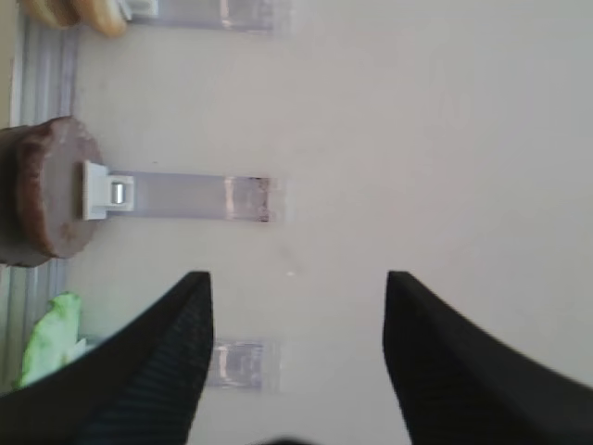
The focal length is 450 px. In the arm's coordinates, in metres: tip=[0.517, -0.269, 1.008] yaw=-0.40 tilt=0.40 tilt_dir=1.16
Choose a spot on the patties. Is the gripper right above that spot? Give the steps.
Patties: pixel (51, 190)
Where the gripper would land: (294, 246)
Gap right in the picture ~ -0.140 m
Gap up in the picture ~ 0.038 m
Picture right, in the arm's axes = (cos(yaw), sin(yaw)) = (cos(-0.40), sin(-0.40)) = (0.921, -0.389)
Picture up, in the arm's axes = (-sin(yaw), cos(yaw)) = (0.389, 0.921)
Move = gap right * picture right + gap up * picture up = -0.140 * (0.921, -0.389) + 0.038 * (0.389, 0.921) = (-0.114, 0.089) m
New position = tip + move = (0.517, -0.269) + (-0.114, 0.089) = (0.403, -0.180) m
Distance to move = sqrt((-0.114)**2 + 0.089**2) = 0.145 m
Lined up (within 0.02 m)? 0.145 >= 0.02, so no
